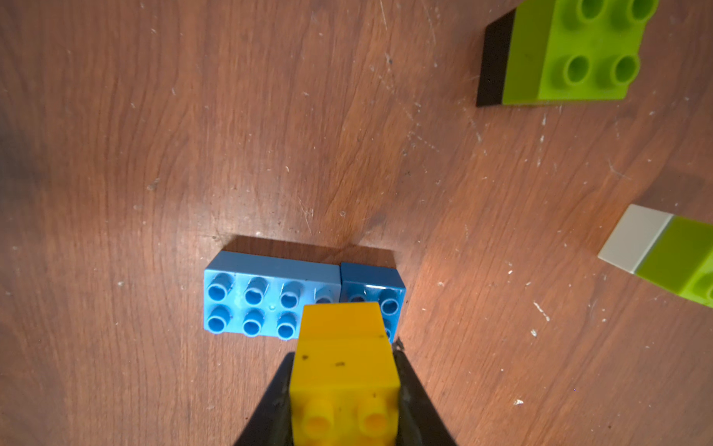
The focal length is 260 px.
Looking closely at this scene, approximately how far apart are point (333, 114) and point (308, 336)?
0.089 m

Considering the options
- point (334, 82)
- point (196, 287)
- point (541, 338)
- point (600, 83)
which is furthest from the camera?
point (541, 338)

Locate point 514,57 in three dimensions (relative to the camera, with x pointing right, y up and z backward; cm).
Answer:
(6.0, 5.9, -9.9)

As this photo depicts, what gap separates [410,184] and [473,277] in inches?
2.56

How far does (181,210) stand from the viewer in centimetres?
12.5

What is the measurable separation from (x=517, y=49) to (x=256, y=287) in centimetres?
13.9

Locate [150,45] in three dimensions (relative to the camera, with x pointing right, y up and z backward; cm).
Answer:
(-8.5, 6.8, -10.5)

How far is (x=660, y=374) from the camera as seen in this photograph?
7.41 inches

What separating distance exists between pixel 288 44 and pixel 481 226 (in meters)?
0.125

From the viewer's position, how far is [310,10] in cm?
10.7

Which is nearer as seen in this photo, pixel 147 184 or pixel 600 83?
pixel 600 83

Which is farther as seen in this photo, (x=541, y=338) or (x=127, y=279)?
(x=541, y=338)

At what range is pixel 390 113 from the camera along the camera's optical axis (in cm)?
12.2

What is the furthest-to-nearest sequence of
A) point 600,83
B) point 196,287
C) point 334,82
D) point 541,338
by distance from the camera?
point 541,338 > point 196,287 > point 334,82 > point 600,83

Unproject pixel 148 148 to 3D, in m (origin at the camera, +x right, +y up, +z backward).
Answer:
(-0.095, 0.032, -0.116)

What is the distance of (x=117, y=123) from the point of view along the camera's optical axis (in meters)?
0.112

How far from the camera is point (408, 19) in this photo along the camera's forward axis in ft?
0.365

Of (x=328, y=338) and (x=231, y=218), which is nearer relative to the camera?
(x=328, y=338)

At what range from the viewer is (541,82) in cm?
8.7

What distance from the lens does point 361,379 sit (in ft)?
0.249

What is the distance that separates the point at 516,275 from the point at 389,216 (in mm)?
85

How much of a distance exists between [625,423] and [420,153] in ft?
0.846

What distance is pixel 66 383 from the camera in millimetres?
148
